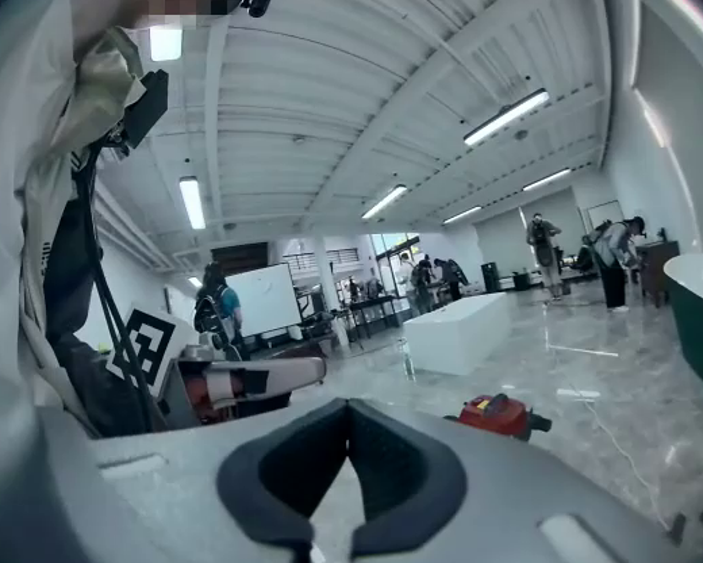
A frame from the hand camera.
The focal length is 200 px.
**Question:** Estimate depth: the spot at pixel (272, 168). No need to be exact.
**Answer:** The camera is 249 centimeters from the spot at pixel (272, 168).

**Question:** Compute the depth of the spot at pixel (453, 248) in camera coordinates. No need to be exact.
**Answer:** Depth: 508 centimeters.

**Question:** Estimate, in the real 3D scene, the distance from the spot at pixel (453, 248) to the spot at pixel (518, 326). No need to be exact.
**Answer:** approx 303 centimeters

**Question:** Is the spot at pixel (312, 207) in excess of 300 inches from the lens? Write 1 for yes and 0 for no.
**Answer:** 0

